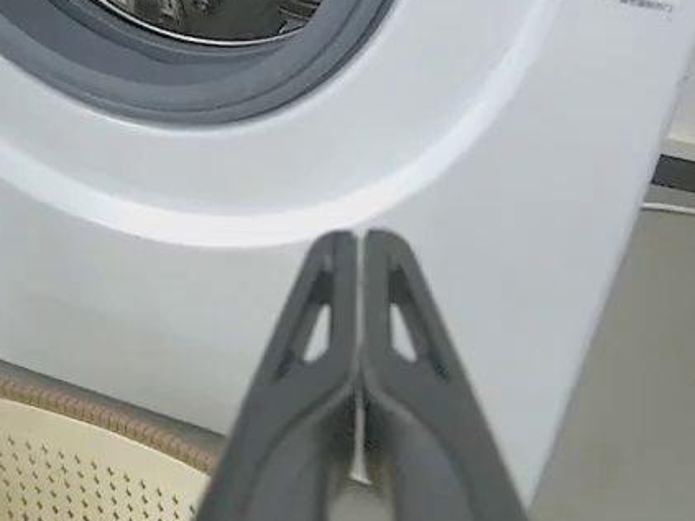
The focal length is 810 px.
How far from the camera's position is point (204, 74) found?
1.574ft

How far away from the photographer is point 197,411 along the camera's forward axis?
648 mm

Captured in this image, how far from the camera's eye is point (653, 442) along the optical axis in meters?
0.722

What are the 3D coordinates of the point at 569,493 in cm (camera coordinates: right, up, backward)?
(18.2, -19.2, -68.2)

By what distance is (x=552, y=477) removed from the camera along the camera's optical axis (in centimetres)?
69.2

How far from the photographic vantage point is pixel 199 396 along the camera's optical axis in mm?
634

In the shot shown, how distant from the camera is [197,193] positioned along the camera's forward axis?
51.3cm

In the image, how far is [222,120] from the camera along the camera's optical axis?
0.474 m

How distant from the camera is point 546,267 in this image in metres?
0.437

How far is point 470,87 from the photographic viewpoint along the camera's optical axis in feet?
1.318

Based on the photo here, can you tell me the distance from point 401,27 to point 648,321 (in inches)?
21.61

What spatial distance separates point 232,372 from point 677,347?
1.512 ft

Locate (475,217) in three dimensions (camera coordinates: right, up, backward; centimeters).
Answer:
(6.8, 2.3, -43.2)

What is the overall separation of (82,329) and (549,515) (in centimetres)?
40.0

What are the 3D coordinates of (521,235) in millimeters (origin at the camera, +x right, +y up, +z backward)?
(92, 13, -430)

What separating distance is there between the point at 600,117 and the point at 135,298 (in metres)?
0.352
